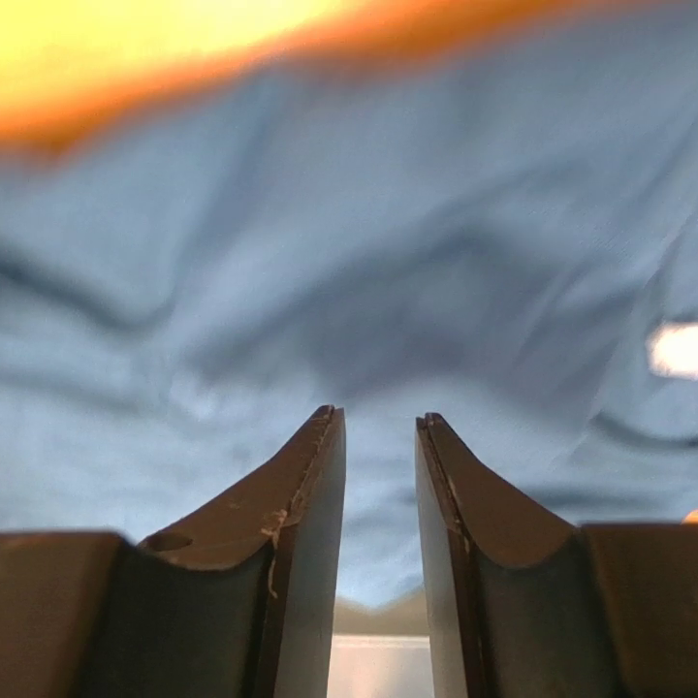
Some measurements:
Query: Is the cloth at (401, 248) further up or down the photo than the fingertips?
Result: The cloth at (401, 248) is further up in the photo.
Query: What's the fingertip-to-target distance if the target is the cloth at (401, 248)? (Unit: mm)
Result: 77 mm away.
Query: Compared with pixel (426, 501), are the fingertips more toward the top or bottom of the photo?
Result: The fingertips are nearer the top of the photo than pixel (426, 501).
